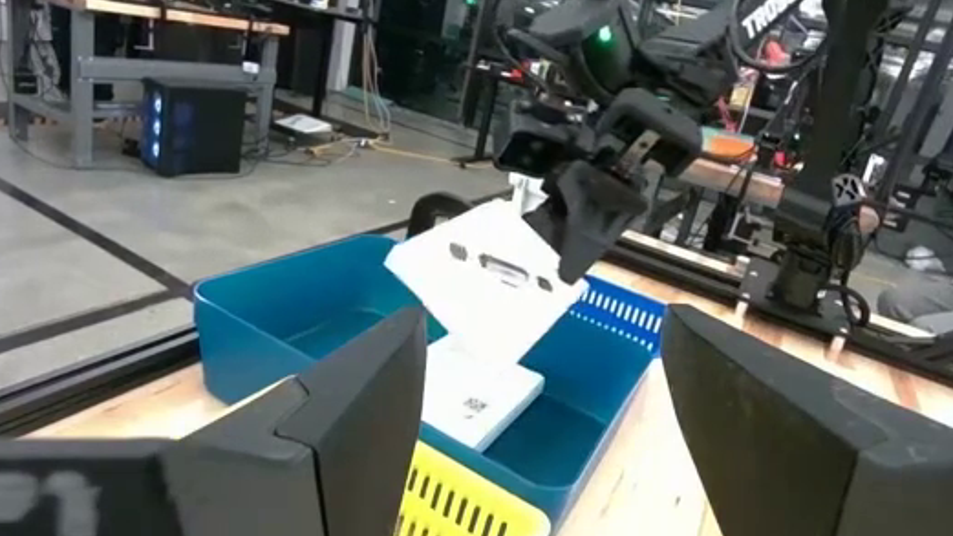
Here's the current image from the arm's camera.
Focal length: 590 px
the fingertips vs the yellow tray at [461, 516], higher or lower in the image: Higher
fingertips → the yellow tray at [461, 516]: 20 cm
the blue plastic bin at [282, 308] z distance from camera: 43 cm
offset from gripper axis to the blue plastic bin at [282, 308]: Left: 17 cm, down: 15 cm
